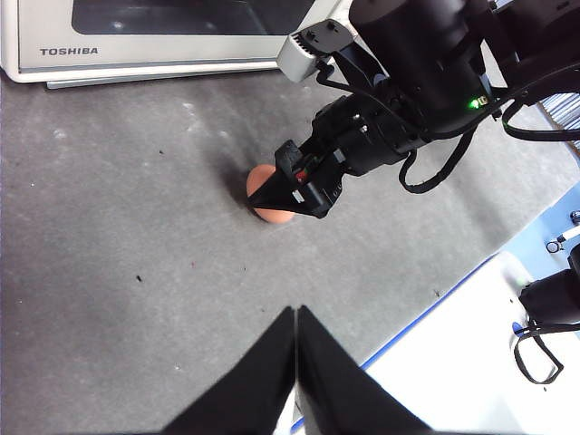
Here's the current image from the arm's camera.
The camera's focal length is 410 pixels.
Prompt: How big is the sideways gap from the hand to the egg at pixel x=261, y=177, and which way in m? A rough figure will do.
Response: Left by 0.03 m

Prompt: How far past the fingertips, in the pointing direction, is the egg at pixel x=261, y=177 in m? A rough figure will do.
Response: About 0.26 m

